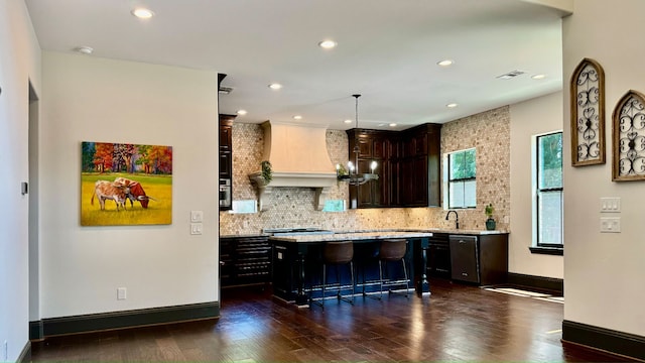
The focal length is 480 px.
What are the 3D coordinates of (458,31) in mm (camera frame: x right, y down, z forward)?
(1243, -1373, 4367)

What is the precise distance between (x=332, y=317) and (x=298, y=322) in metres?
0.43

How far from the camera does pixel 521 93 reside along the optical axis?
681 cm

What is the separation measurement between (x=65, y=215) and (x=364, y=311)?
3417 mm

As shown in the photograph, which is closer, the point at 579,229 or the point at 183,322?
the point at 579,229

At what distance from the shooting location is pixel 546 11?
4000 millimetres

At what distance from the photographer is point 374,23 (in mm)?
4148

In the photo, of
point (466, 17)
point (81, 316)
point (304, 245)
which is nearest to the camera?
point (466, 17)

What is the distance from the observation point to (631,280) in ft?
12.0

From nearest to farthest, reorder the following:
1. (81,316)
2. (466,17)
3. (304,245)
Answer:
(466,17) < (81,316) < (304,245)

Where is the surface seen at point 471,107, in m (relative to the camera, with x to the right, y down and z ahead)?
(2.41, -1.20, 7.73)

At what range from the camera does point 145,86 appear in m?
5.13

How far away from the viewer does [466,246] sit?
7.59 metres

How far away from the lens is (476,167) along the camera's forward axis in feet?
27.4

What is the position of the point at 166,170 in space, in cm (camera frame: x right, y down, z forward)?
(-169, -11, 517)

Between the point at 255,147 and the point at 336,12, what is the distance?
5.34 metres

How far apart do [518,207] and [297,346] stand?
4718 mm

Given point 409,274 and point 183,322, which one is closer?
point 183,322

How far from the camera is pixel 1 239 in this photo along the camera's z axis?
2.74 m

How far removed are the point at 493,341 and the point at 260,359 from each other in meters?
2.09

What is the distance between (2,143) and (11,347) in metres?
1.36

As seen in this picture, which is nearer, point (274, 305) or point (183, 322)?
point (183, 322)

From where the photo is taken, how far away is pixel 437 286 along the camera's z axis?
7383 mm
